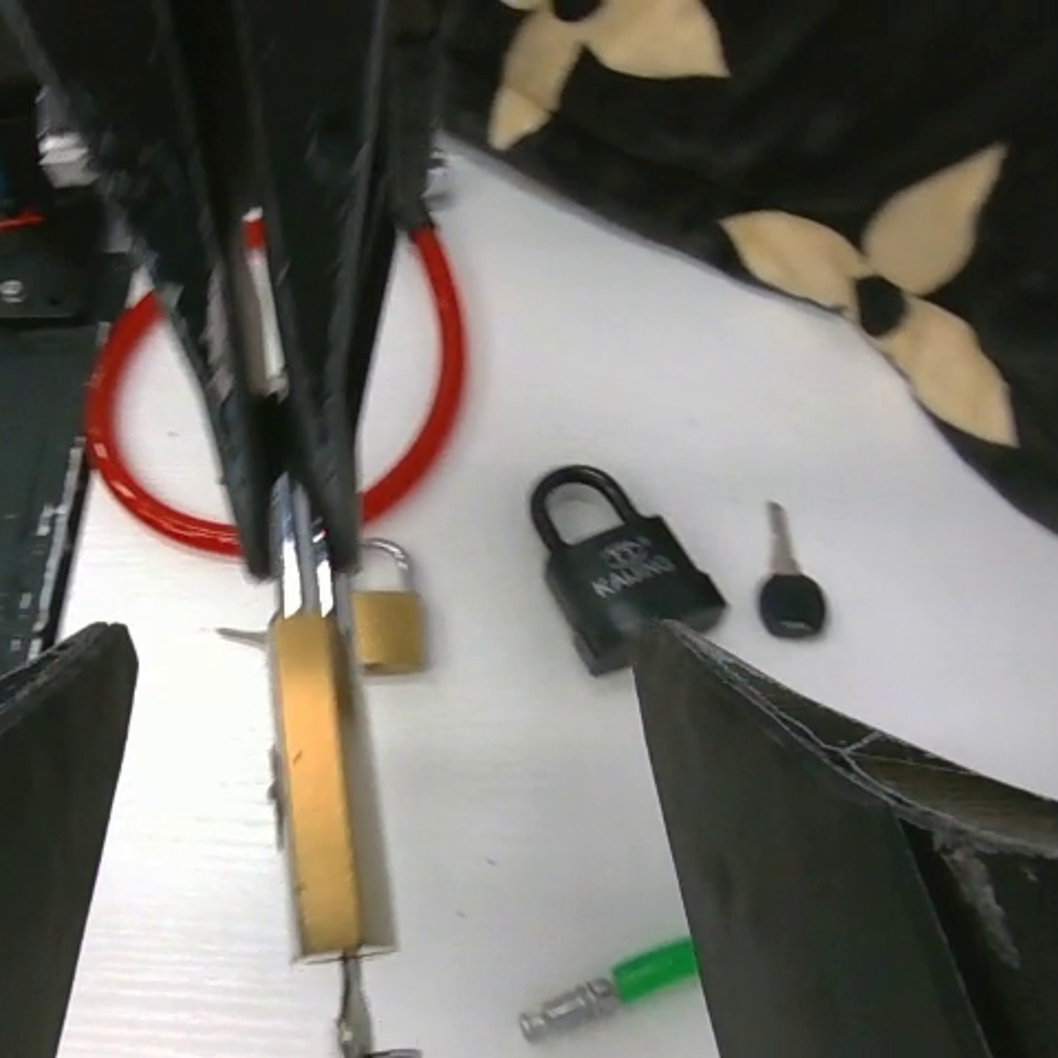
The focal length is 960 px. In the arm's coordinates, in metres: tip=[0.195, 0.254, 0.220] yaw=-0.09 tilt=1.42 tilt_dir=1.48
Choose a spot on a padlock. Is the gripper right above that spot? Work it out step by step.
Padlock: at (622, 578)
Where the gripper would land: (396, 890)
Error right in the image ≈ 0.087 m
Error up in the image ≈ 0.108 m
Image right, in the arm's axes = (cos(yaw), sin(yaw)) = (cos(-0.09), sin(-0.09)) = (0.996, -0.090)
Image up, in the arm's axes = (-sin(yaw), cos(yaw)) = (0.090, 0.996)
Move = error right · image right + error up · image up = 0.087 · (0.996, -0.090) + 0.108 · (0.090, 0.996) = (0.096, 0.100) m
Target = tip + move = (0.195, 0.254) + (0.096, 0.100) = (0.291, 0.354) m
Distance to move = √(0.096² + 0.100²) = 0.139 m
Lined up (within 0.02 m)? 0.139 ≥ 0.02, so no
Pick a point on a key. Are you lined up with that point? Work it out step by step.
Key: at (792, 600)
Where the gripper would land: (396, 890)
Error right in the image ≈ 0.157 m
Error up in the image ≈ 0.108 m
Image right, in the arm's axes = (cos(yaw), sin(yaw)) = (cos(-0.09), sin(-0.09)) = (0.996, -0.090)
Image up, in the arm's axes = (-sin(yaw), cos(yaw)) = (0.090, 0.996)
Move = error right · image right + error up · image up = 0.157 · (0.996, -0.090) + 0.108 · (0.090, 0.996) = (0.166, 0.093) m
Target = tip + move = (0.195, 0.254) + (0.166, 0.093) = (0.361, 0.347) m
Distance to move = √(0.166² + 0.093²) = 0.190 m
Lined up (within 0.02 m)? 0.190 ≥ 0.02, so no
